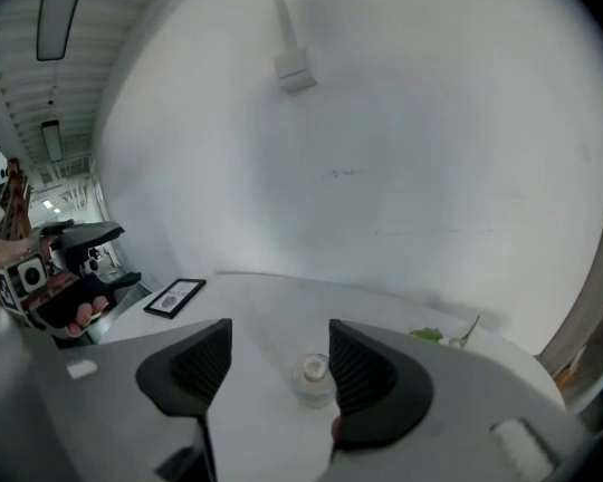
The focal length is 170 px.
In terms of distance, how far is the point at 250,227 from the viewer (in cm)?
55.2

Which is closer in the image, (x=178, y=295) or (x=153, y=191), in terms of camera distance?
(x=178, y=295)

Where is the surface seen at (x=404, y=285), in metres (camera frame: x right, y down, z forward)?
(0.279, 0.118, 0.421)

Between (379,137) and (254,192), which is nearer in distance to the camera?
(379,137)

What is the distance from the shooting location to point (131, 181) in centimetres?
86.4

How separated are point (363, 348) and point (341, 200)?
0.370 meters

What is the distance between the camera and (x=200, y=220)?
0.656 metres

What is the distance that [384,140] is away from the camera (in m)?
0.317

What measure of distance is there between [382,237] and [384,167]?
6.37 inches

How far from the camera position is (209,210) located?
60.9cm

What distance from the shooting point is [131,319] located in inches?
14.86

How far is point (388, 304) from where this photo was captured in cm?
39.8

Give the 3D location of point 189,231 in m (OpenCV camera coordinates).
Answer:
(-0.552, -0.046, 0.722)

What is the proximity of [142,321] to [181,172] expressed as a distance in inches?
24.37

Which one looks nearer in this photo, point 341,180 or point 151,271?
point 341,180

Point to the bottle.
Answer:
(312, 379)

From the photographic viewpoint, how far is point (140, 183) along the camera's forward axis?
80.6 cm

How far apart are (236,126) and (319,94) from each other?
26.5 cm
